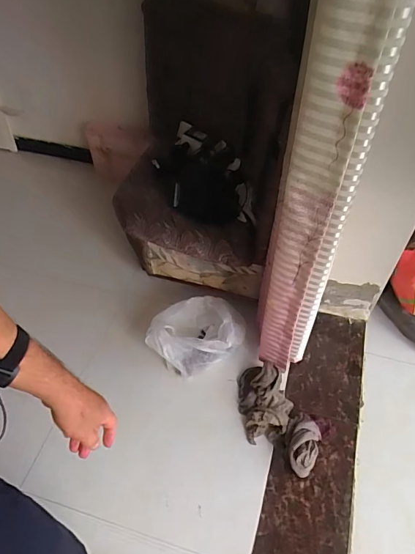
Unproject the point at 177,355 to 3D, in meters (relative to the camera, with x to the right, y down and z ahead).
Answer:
(-0.108, 0.284, 1.484)

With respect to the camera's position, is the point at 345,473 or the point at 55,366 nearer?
the point at 55,366

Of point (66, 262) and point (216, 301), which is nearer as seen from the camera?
point (216, 301)

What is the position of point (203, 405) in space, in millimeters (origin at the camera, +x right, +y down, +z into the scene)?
(-16, 464, 1480)

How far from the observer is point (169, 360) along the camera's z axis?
4.886 feet

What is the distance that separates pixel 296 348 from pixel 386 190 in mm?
588

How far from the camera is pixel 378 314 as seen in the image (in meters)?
1.69

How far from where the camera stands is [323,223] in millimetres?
937

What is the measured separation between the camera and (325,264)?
110.8cm

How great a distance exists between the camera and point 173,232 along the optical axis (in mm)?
1453

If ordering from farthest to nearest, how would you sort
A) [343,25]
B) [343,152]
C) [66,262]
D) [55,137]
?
[55,137], [66,262], [343,152], [343,25]

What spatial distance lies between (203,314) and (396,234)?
0.73m

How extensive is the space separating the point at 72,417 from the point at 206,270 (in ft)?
3.54

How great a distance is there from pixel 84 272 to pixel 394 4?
1538 millimetres

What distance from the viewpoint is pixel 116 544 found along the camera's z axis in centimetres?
119.6

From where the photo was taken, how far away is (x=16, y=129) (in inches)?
86.77

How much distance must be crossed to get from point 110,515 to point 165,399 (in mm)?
400

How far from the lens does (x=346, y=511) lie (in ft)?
4.08

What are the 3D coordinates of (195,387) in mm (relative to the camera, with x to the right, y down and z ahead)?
(-46, 407, 1516)

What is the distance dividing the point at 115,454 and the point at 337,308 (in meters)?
1.01

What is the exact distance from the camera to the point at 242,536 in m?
1.22

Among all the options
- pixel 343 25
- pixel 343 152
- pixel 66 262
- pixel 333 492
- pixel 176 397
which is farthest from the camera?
pixel 66 262

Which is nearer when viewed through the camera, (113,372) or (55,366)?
(55,366)
